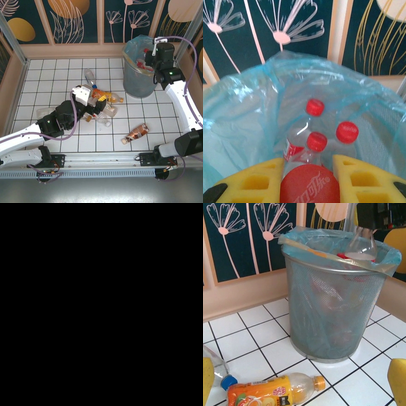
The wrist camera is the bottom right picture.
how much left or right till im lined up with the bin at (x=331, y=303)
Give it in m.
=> Right 0.066 metres.
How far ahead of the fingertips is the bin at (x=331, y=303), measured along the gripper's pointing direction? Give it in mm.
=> Approx. 266 millimetres.
